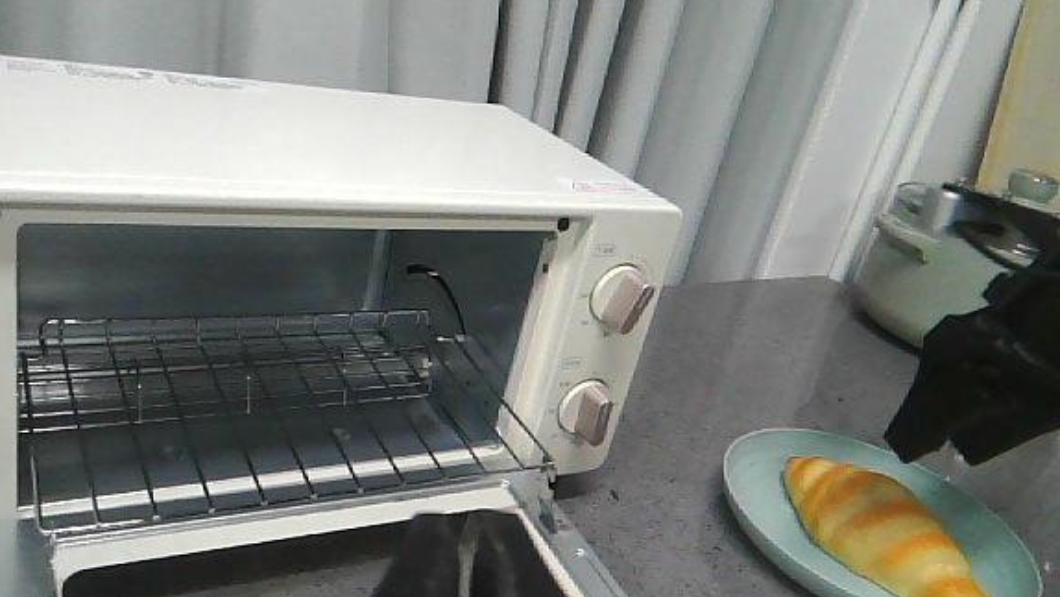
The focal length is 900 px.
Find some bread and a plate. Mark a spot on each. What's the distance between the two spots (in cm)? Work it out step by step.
Bread: pixel (865, 518), depth ≈ 56.5 cm
Plate: pixel (999, 560), depth ≈ 58.6 cm
Gap in the image plane ≈ 10.0 cm
Depth gap = 58.6 - 56.5 = 2.1 cm
Total distance = √(gap in the image plane² + depth gap²) = √(10.0² + 2.1²) = 10.2 cm
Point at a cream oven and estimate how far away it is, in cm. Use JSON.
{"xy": [257, 324], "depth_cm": 62.0}
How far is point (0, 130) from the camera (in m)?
0.384
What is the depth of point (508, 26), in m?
0.756
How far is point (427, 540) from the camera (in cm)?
10.3
